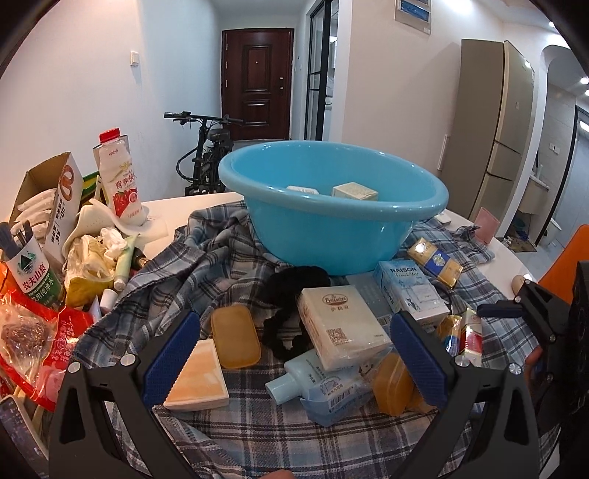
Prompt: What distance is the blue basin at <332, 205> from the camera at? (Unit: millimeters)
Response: 162 mm.

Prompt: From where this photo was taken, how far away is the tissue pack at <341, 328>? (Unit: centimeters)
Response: 15.8 cm.

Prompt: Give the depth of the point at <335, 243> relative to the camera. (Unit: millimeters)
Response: 214 mm.

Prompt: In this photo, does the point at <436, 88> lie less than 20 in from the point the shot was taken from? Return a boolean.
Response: False

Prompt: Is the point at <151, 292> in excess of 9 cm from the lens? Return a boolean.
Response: True

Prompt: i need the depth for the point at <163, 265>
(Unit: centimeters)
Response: 22.8 cm.

